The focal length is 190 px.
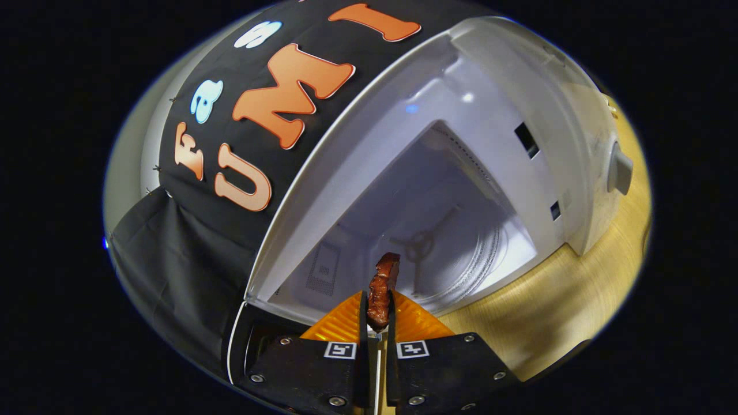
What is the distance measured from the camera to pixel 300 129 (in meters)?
0.466

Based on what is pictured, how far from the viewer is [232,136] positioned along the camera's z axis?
1.491ft

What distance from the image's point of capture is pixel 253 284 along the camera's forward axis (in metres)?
0.149

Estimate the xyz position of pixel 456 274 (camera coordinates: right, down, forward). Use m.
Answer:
(0.105, 0.087, 0.216)

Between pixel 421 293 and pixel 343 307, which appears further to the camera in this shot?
pixel 421 293

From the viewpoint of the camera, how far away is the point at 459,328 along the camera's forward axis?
18.9 cm

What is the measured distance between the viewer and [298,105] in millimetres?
412

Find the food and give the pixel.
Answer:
[382, 291]

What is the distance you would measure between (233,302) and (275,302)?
2.345 ft

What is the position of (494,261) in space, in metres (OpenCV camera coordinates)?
(0.140, 0.062, 0.182)

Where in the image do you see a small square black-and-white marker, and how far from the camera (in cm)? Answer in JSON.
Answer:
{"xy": [340, 350], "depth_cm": 5.8}

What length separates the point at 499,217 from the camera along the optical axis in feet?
0.667

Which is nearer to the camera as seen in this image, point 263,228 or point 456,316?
point 456,316

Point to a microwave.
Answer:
(496, 173)

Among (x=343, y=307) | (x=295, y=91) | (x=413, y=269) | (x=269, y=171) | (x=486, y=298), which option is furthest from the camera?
(x=269, y=171)

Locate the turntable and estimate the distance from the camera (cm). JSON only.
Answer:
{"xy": [461, 259], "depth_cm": 22.2}

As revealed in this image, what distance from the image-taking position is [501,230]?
0.193 meters

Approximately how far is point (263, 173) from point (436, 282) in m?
0.635

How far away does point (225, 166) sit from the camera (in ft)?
1.746

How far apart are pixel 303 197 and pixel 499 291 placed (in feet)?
0.792
